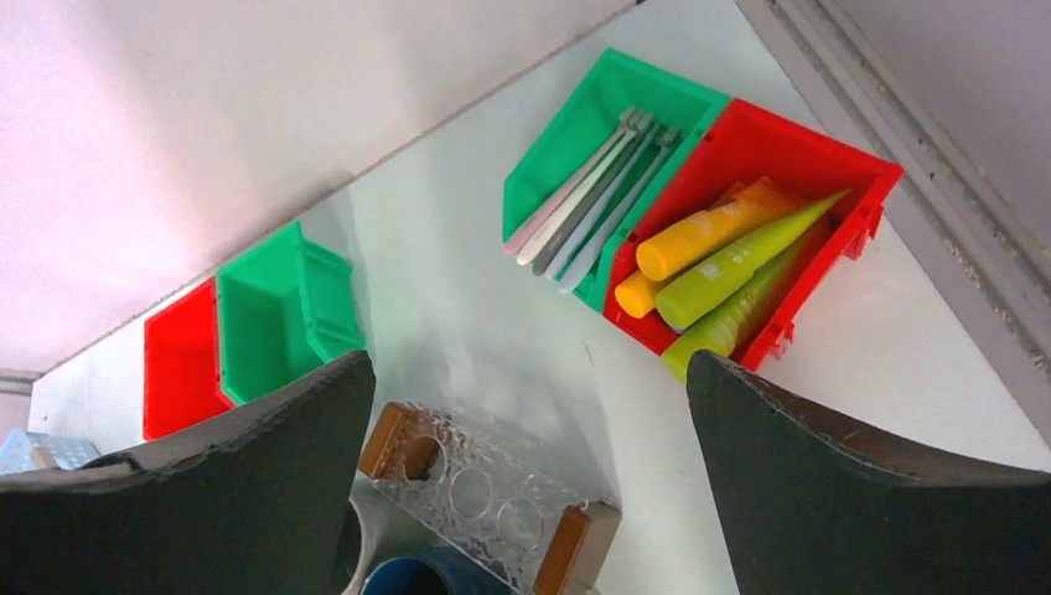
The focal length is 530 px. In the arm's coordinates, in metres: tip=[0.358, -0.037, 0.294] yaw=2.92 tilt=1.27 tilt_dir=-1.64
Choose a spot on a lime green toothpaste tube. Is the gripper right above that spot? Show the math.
Lime green toothpaste tube: at (690, 296)
Spot straight below the gripper: (706, 441)
Error right in the picture ≈ 0.015 m, after correcting for the viewing angle (in raw pixels, the point is left of the landing spot)
Error up in the picture ≈ 0.080 m
Picture right, in the arm's axes = (cos(yaw), sin(yaw)) = (cos(2.92), sin(2.92)) = (-0.976, 0.220)
Picture up, in the arm's axes = (-sin(yaw), cos(yaw)) = (-0.220, -0.976)
Move = error right * picture right + error up * picture up = 0.015 * (-0.976, 0.220) + 0.080 * (-0.220, -0.976) = (-0.032, -0.075) m
New position = tip + move = (0.358, -0.037) + (-0.032, -0.075) = (0.326, -0.112) m
Length of the move = sqrt((-0.032)^2 + (-0.075)^2) = 0.082 m
Lined up (within 0.02 m)? 0.082 >= 0.02, so no
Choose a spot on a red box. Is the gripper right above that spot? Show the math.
Red box: at (756, 145)
Spot straight below the gripper: (706, 441)
Error right in the picture ≈ 0.066 m
Error up in the picture ≈ 0.192 m
Picture right, in the arm's axes = (cos(yaw), sin(yaw)) = (cos(2.92), sin(2.92)) = (-0.976, 0.220)
Picture up, in the arm's axes = (-sin(yaw), cos(yaw)) = (-0.220, -0.976)
Move = error right * picture right + error up * picture up = 0.066 * (-0.976, 0.220) + 0.192 * (-0.220, -0.976) = (-0.107, -0.173) m
New position = tip + move = (0.358, -0.037) + (-0.107, -0.173) = (0.251, -0.210) m
Length of the move = sqrt((-0.107)^2 + (-0.173)^2) = 0.203 m
Lined up (within 0.02 m)? 0.203 >= 0.02, so no
